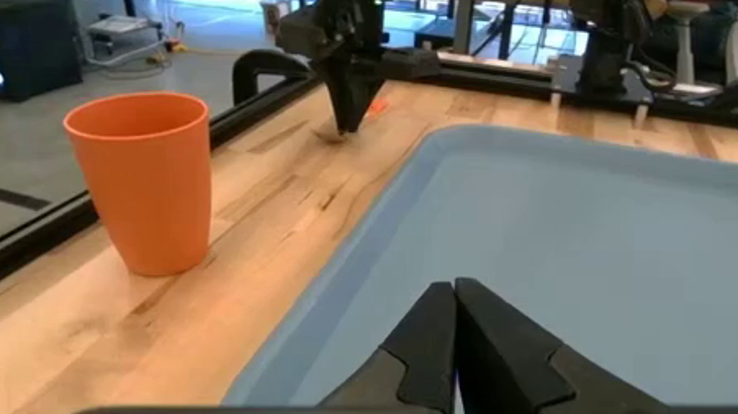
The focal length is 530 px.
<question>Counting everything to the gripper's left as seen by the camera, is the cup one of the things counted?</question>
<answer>yes</answer>
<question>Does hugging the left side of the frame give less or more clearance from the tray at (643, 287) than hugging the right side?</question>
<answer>more</answer>
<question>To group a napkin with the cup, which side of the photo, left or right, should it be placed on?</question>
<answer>left</answer>
